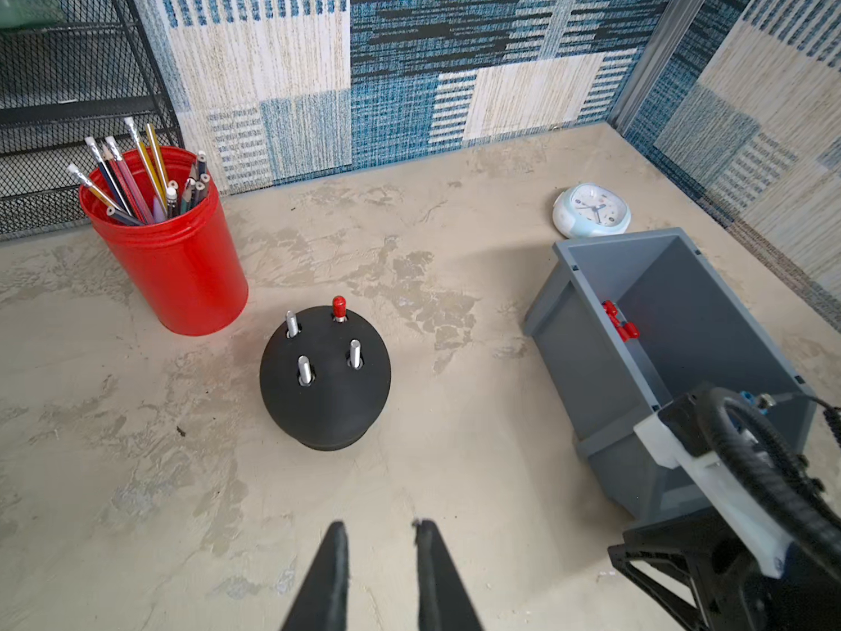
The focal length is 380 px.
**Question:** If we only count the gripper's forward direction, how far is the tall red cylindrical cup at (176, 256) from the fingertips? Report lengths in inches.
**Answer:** 10.4 inches.

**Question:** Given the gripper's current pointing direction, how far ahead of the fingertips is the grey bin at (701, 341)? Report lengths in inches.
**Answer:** 11.0 inches.

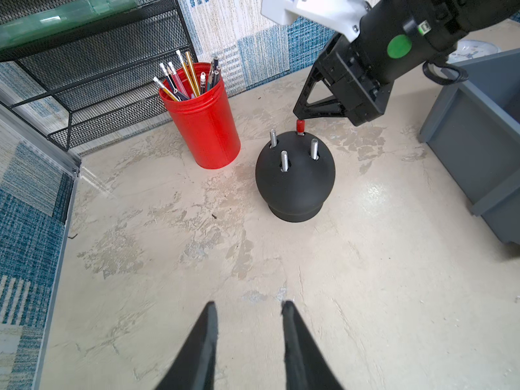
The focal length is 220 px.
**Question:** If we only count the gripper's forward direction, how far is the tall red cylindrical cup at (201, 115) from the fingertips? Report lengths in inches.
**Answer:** 11.8 inches.

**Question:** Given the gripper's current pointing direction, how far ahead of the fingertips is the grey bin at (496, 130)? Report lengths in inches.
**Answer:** 8.0 inches.

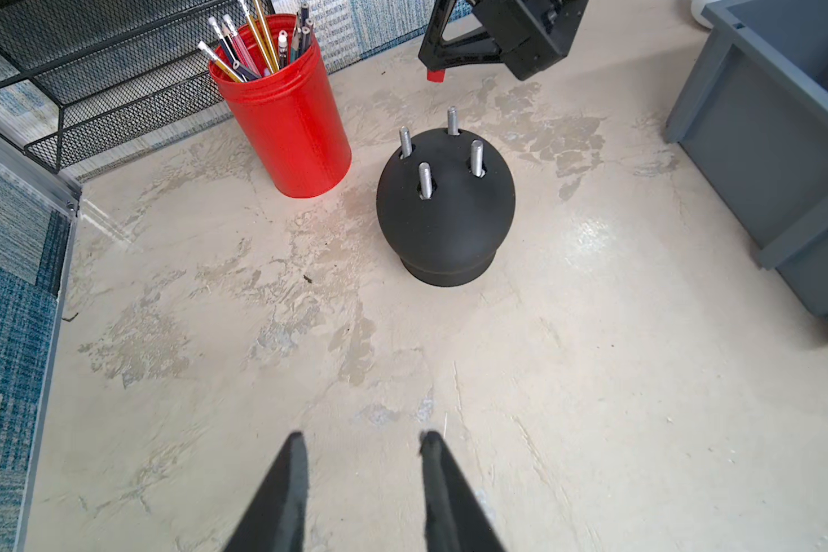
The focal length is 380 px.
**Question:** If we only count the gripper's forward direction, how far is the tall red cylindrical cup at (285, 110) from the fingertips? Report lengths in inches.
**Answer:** 12.1 inches.

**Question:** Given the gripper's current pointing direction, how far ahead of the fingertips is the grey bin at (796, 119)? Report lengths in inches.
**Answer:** 8.1 inches.

